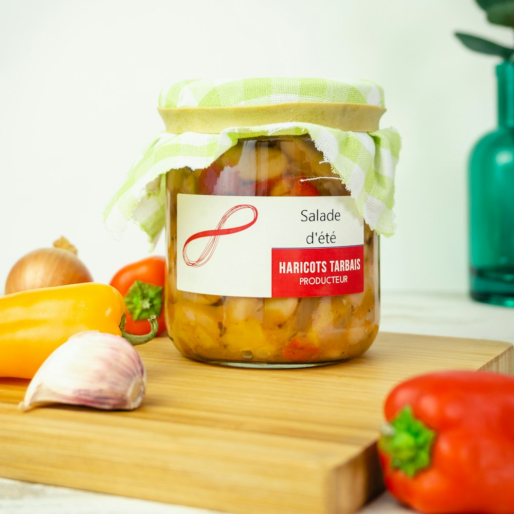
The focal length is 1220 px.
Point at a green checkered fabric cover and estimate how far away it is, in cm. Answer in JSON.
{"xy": [204, 148], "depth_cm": 46.4}
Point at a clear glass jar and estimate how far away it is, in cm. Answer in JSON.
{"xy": [285, 265], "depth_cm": 46.5}
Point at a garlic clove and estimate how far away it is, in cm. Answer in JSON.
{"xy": [90, 374], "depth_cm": 42.1}
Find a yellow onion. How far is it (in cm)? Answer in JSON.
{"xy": [48, 268], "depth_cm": 60.4}
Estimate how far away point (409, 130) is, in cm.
78.9
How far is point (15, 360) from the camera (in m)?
0.468
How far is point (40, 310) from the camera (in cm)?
47.5
